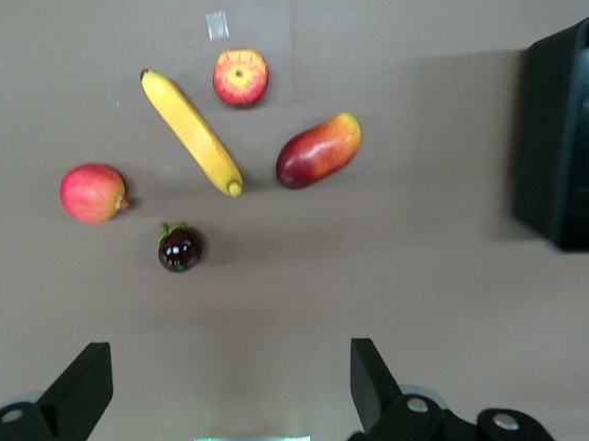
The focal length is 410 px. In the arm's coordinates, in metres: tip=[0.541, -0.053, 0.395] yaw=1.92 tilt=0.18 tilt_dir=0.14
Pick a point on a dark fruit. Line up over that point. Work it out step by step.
Dark fruit: at (179, 243)
Going straight down, the gripper lands at: (262, 164)
Gap right in the image ≈ -0.109 m
Gap up in the image ≈ -0.094 m
Image right, in the arm's axes = (cos(yaw), sin(yaw)) = (cos(1.92), sin(1.92)) = (-0.342, 0.940)
Image up, in the arm's axes = (-sin(yaw), cos(yaw)) = (-0.940, -0.342)
Move = gap right × image right + gap up × image up = -0.109 × (-0.342, 0.940) + (-0.094) × (-0.940, -0.342) = (0.126, -0.070) m
Target = tip + move = (0.541, -0.053) + (0.126, -0.070) = (0.667, -0.123) m
Length of the move = √(0.126² + (-0.070)²) = 0.144 m
Already lined up (within 0.02 m)? 0.144 ≥ 0.02, so no
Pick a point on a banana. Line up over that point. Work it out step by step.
Banana: at (177, 112)
Going straight down, the gripper lands at: (262, 164)
Gap right in the image ≈ -0.103 m
Gap up in the image ≈ 0.074 m
Image right, in the arm's axes = (cos(yaw), sin(yaw)) = (cos(1.92), sin(1.92)) = (-0.342, 0.940)
Image up, in the arm's axes = (-sin(yaw), cos(yaw)) = (-0.940, -0.342)
Move = gap right × image right + gap up × image up = -0.103 × (-0.342, 0.940) + 0.074 × (-0.940, -0.342) = (-0.034, -0.122) m
Target = tip + move = (0.541, -0.053) + (-0.034, -0.122) = (0.507, -0.175) m
Length of the move = √((-0.034)² + (-0.122)²) = 0.127 m
Already lined up (within 0.02 m)? 0.127 ≥ 0.02, so no
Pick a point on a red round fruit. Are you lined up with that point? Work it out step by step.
Red round fruit: at (91, 189)
Going straight down, the gripper lands at: (262, 164)
Gap right in the image ≈ -0.209 m
Gap up in the image ≈ -0.014 m
Image right, in the arm's axes = (cos(yaw), sin(yaw)) = (cos(1.92), sin(1.92)) = (-0.342, 0.940)
Image up, in the arm's axes = (-sin(yaw), cos(yaw)) = (-0.940, -0.342)
Move = gap right × image right + gap up × image up = -0.209 × (-0.342, 0.940) + (-0.014) × (-0.940, -0.342) = (0.085, -0.192) m
Target = tip + move = (0.541, -0.053) + (0.085, -0.192) = (0.626, -0.245) m
Length of the move = √(0.085² + (-0.192)²) = 0.210 m
Lined up (within 0.02 m)? 0.210 ≥ 0.02, so no
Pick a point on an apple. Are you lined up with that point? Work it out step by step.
Apple: at (240, 70)
Going straight down, the gripper lands at: (262, 164)
Gap right in the image ≈ -0.021 m
Gap up in the image ≈ 0.121 m
Image right, in the arm's axes = (cos(yaw), sin(yaw)) = (cos(1.92), sin(1.92)) = (-0.342, 0.940)
Image up, in the arm's axes = (-sin(yaw), cos(yaw)) = (-0.940, -0.342)
Move = gap right × image right + gap up × image up = -0.021 × (-0.342, 0.940) + 0.121 × (-0.940, -0.342) = (-0.107, -0.061) m
Target = tip + move = (0.541, -0.053) + (-0.107, -0.061) = (0.434, -0.114) m
Length of the move = √((-0.107)² + (-0.061)²) = 0.123 m
Lined up (within 0.02 m)? 0.123 ≥ 0.02, so no
